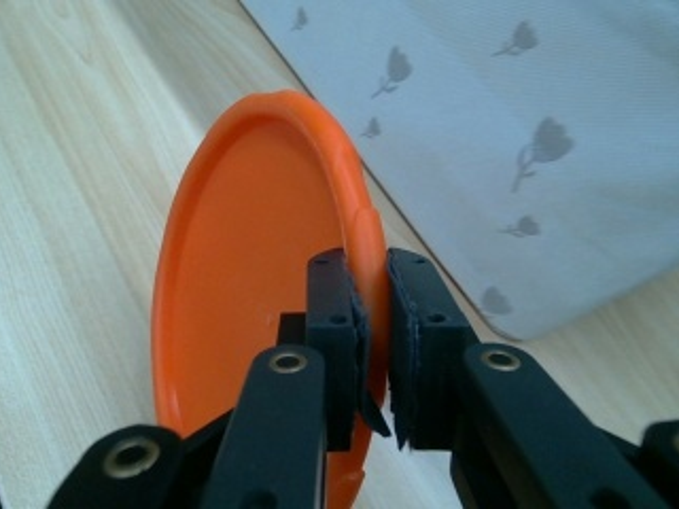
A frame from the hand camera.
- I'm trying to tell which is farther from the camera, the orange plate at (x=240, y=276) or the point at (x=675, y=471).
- The orange plate at (x=240, y=276).
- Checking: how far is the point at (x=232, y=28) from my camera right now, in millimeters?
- 355 millimeters.
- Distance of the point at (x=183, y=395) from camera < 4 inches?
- No.
